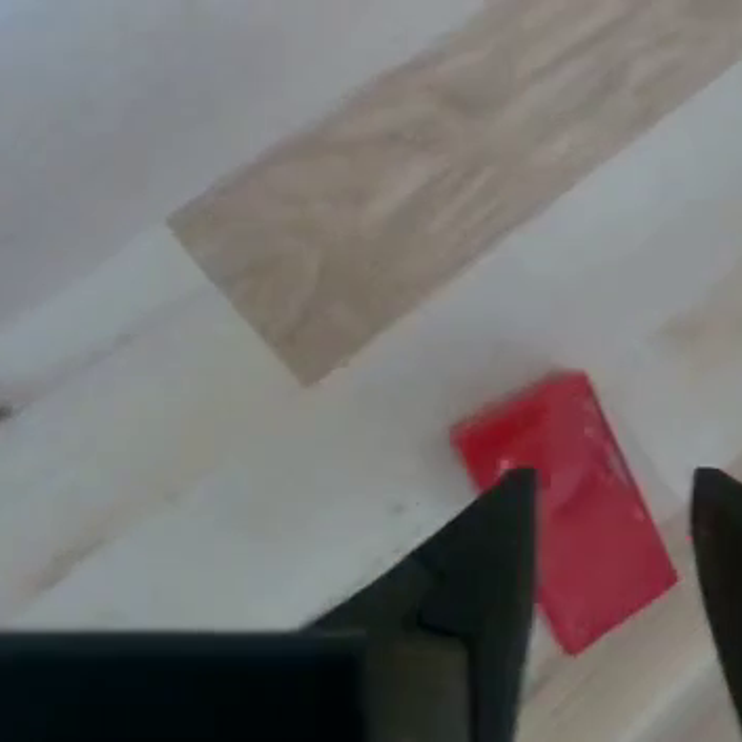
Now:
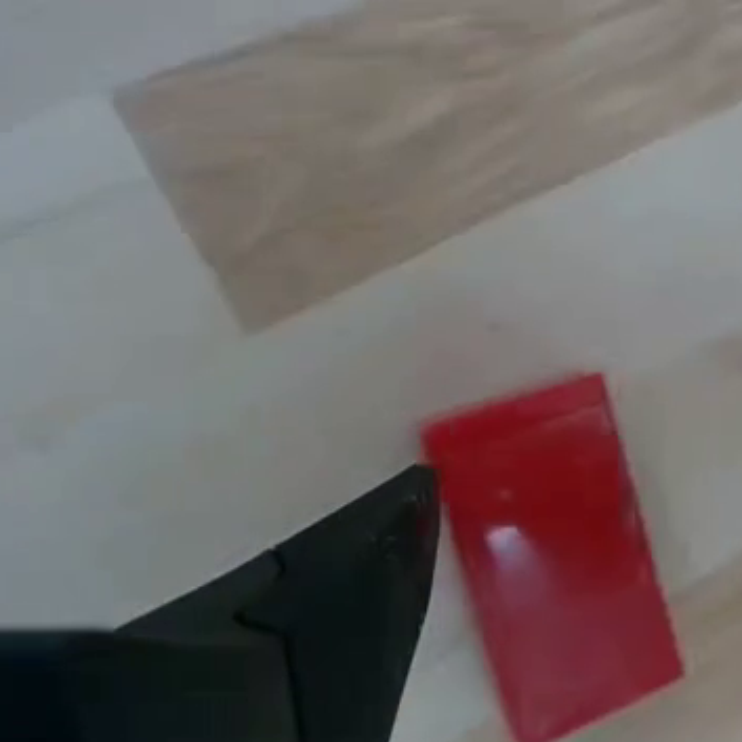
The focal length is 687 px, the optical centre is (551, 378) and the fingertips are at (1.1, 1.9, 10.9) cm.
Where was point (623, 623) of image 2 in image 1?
[628, 553]
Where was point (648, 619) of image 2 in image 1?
[644, 545]
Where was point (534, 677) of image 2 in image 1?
[570, 603]
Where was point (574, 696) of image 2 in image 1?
[599, 611]
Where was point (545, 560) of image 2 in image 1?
[564, 518]
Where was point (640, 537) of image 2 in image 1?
[631, 486]
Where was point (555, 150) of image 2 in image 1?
[518, 192]
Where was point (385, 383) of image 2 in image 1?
[415, 405]
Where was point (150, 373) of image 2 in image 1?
[241, 432]
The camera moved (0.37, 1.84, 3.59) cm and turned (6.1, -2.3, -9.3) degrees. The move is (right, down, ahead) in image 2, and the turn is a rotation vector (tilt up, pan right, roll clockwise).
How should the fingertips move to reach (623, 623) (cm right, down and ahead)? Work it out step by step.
Same point in image 1: (628, 553)
Lens distortion: small
Corrected for the turn = (628, 553) rotated by (-6.1, 2.3, 9.3) degrees = (623, 647)
Disparity in y = 647 - 623 = 24 px
Pixels from centre = 647 - 378 = 269 px
Depth = (focal length · move down - pixels from centre · move ahead) / disparity = (687 · 1.84 - 269 · 3.59) / 24 = (1264.08 - 965.71) / 24 = 298.37 / 24 = 12.4 cm
Right of the camera = (x - centre x) · depth / focal length = (623 - 551) · 12.4 / 687 = 1.3 cm
Down from the camera = (y - centre y) · depth / focal length = (623 - 378) · 12.4 / 687 = 4.4 cm
Offset = (right, down, depth) - fingertips = (1.3, 4.4, 12.4) - (1.1, 1.9, 10.9) = (0.2, 2.5, 1.5) cm
Would closing now pinch that exact spot? no
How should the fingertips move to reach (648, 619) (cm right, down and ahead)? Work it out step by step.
Same point in image 1: (644, 545)
Lens distortion: small
Corrected for the turn = (644, 545) rotated by (-6.1, 2.3, 9.3) degrees = (640, 642)
Disparity in y = 642 - 619 = 23 px
Pixels from centre = 642 - 378 = 264 px
Depth = (focal length · move down - pixels from centre · move ahead) / disparity = (687 · 1.84 - 264 · 3.59) / 23 = (1264.08 - 947.76) / 23 = 316.32 / 23 = 13.8 cm
Right of the camera = (x - centre x) · depth / focal length = (648 - 551) · 13.8 / 687 = 1.9 cm
Down from the camera = (y - centre y) · depth / focal length = (619 - 378) · 13.8 / 687 = 4.8 cm
Offset = (right, down, depth) - fingertips = (1.9, 4.8, 13.8) - (1.1, 1.9, 10.9) = (0.8, 2.9, 2.9) cm
Would closing now pinch that exact spot? no
